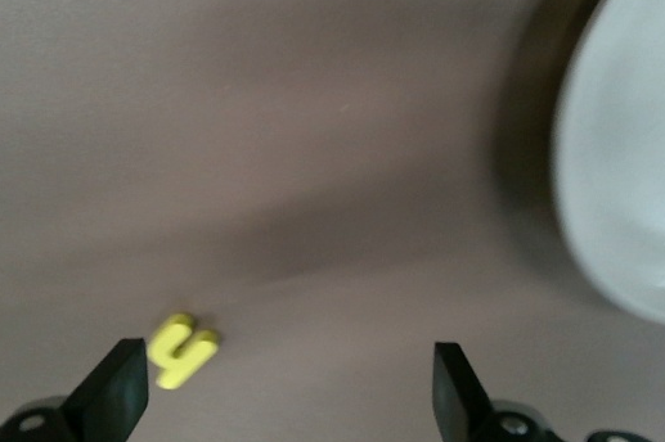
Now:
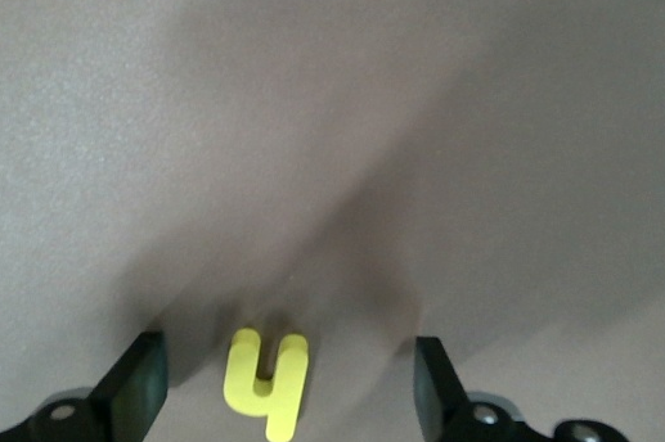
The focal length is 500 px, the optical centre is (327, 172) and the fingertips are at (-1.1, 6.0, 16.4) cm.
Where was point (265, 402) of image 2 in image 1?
[173, 363]
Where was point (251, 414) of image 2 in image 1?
[160, 365]
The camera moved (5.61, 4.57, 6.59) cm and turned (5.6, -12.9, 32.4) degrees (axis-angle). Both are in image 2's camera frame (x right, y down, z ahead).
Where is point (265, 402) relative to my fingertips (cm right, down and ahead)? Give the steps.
Same point in image 1: (173, 363)
Lens distortion: small
With the camera's turn undone = (173, 363) rotated by (-5.6, 12.9, -32.4) degrees = (422, 439)
Shift in x = 422 - 265 = 157 px
Pixels from centre = 422 - 327 = 95 px
Depth = (focal length * move right - pixels from centre * move ahead) / shift = (500 * 5.61 - 95 * 6.59) / 157 = (2805 - 626.05) / 157 = 2178.95 / 157 = 13.9 cm
Right of the camera = (x - centre x) * depth / focal length = (265 - 327) * 13.9 / 500 = -1.7 cm
Down from the camera = (y - centre y) * depth / focal length = (402 - 172) * 13.9 / 500 = 6.4 cm
Offset = (right, down, depth) - fingertips = (-1.7, 6.4, 13.9) - (-1.1, 6.0, 16.4) = (-0.6, 0.4, -2.5) cm
Between the fingers? maybe
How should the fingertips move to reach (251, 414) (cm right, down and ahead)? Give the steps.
Same point in image 1: (160, 365)
Lens distortion: small
With the camera's turn undone = (160, 365) rotated by (-5.6, 12.9, -32.4) degrees = (411, 447)
Shift in x = 411 - 251 = 160 px
Pixels from centre = 411 - 327 = 84 px
Depth = (focal length * move right - pixels from centre * move ahead) / shift = (500 * 5.61 - 84 * 6.59) / 160 = (2805 - 553.56) / 160 = 2251.44 / 160 = 14.1 cm
Right of the camera = (x - centre x) * depth / focal length = (251 - 327) * 14.1 / 500 = -2.1 cm
Down from the camera = (y - centre y) * depth / focal length = (414 - 172) * 14.1 / 500 = 6.8 cm
Offset = (right, down, depth) - fingertips = (-2.1, 6.8, 14.1) - (-1.1, 6.0, 16.4) = (-1.0, 0.8, -2.3) cm
Between the fingers? yes
